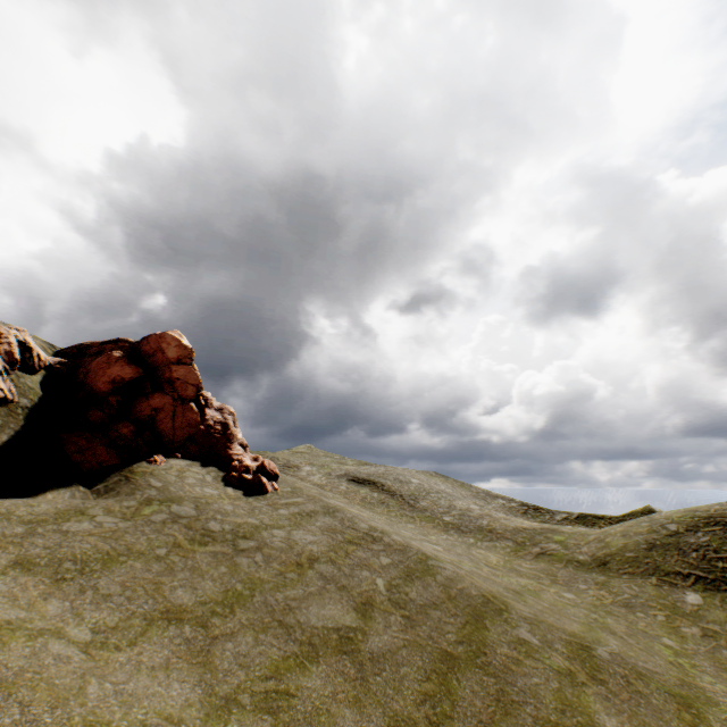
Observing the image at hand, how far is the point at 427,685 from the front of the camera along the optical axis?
35.0 ft

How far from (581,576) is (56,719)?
93.5 ft

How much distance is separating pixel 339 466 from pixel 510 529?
2785 centimetres

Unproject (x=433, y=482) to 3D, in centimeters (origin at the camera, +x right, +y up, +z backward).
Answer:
(1029, -1749, -5356)

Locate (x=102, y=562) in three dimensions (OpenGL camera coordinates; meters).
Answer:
(-8.43, -6.45, -11.76)

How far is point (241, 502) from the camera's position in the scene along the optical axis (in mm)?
19234

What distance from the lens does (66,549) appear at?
38.6 ft

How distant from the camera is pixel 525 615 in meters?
14.9

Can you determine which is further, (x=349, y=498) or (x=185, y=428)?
(x=349, y=498)

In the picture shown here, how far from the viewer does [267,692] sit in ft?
30.4

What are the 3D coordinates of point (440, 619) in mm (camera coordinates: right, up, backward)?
(2853, -9530, -13523)

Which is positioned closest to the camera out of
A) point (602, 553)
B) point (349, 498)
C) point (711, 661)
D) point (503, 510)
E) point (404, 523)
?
point (711, 661)

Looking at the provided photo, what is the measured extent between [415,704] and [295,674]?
3.38 meters

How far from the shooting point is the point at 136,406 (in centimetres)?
2183

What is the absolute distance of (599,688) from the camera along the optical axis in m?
11.9

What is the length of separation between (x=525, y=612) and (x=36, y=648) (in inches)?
642

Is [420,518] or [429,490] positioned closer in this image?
[420,518]

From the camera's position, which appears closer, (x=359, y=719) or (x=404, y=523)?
(x=359, y=719)

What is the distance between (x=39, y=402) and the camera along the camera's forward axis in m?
18.3

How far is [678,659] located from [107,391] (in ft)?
102

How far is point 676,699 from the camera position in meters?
12.4

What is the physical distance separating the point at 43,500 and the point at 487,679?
681 inches

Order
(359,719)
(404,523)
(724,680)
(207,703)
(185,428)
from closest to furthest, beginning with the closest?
(207,703), (359,719), (724,680), (185,428), (404,523)
